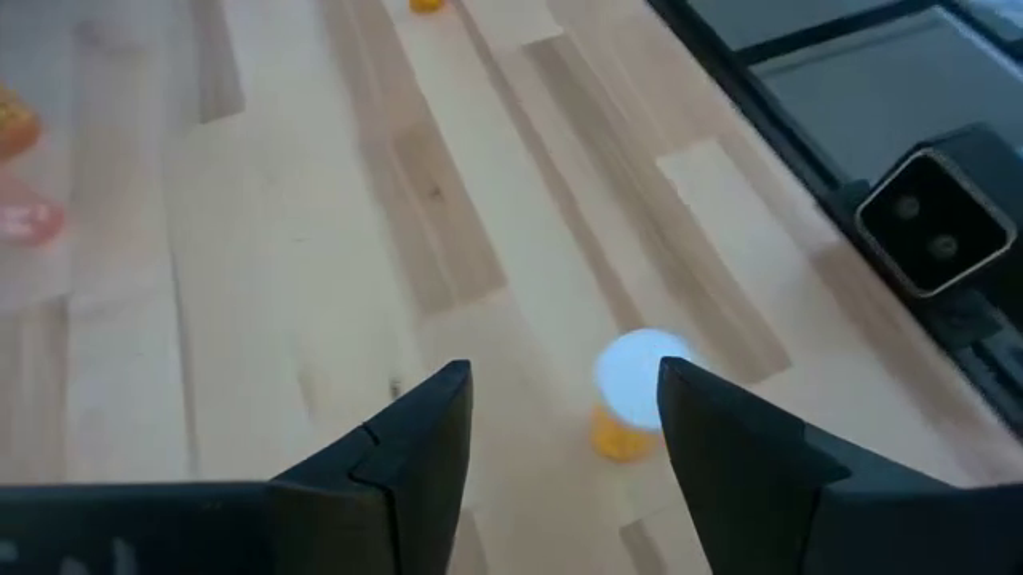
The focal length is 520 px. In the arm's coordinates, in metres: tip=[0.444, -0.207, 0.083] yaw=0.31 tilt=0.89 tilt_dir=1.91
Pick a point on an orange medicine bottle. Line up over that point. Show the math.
Orange medicine bottle: at (636, 398)
Spot straight below the gripper: (555, 469)
Gap right in the image ~ 0.019 m
Gap up in the image ~ 0.004 m
Image right, in the arm's axes = (cos(yaw), sin(yaw)) = (cos(0.31), sin(0.31)) = (0.952, 0.305)
Image up, in the arm's axes = (-sin(yaw), cos(yaw)) = (-0.305, 0.952)
Move = gap right * image right + gap up * image up = 0.019 * (0.952, 0.305) + 0.004 * (-0.305, 0.952) = (0.017, 0.010) m
New position = tip + move = (0.444, -0.207) + (0.017, 0.010) = (0.461, -0.197) m
Length of the move = sqrt(0.017**2 + 0.010**2) = 0.01972 m
Lined up already (within 0.02 m)? 0.01972 < 0.02, so yes
